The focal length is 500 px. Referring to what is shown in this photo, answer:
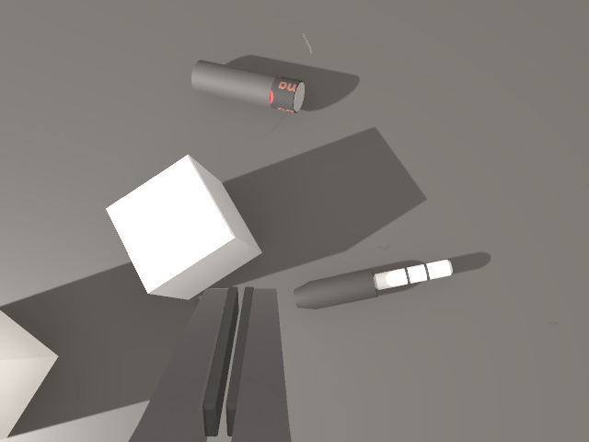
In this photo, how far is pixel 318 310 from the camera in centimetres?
20.6

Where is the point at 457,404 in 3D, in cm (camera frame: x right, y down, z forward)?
(6.1, 6.9, 18.8)

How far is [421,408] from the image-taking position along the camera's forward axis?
19.0 centimetres

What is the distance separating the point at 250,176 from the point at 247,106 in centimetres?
3.4

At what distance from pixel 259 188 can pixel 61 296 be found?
104 millimetres

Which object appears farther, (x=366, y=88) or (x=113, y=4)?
(x=113, y=4)

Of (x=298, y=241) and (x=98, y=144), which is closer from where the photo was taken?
(x=298, y=241)

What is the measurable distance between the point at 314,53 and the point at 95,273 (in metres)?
0.142

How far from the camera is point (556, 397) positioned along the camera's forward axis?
182 mm

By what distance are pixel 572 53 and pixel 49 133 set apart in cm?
24.3

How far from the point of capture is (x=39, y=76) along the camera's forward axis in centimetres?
26.0

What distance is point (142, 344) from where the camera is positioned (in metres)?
0.218

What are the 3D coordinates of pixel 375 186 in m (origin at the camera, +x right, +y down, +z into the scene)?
(0.034, -0.015, 0.212)

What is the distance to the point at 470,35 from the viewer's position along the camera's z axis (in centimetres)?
21.8

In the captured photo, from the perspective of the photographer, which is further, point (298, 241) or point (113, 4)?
point (113, 4)

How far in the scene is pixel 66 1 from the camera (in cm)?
26.7

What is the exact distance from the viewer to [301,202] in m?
0.217

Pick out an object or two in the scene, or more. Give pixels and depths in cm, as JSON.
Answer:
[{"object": "plug", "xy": [363, 284], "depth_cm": 19.3}, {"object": "cube", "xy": [182, 231], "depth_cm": 18.4}, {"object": "battery", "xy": [248, 86], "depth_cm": 21.9}]
